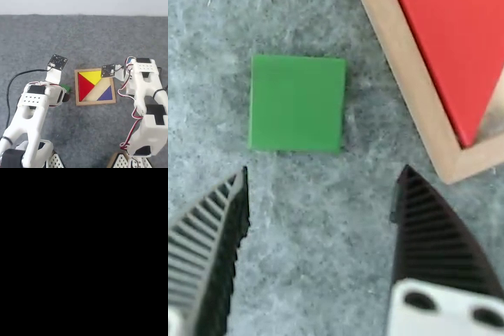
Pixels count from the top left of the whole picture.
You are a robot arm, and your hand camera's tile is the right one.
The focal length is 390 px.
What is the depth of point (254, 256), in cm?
15.3
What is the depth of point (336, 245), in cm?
15.2
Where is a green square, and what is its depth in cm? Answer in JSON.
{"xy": [297, 103], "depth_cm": 13.5}
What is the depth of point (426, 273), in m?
0.084
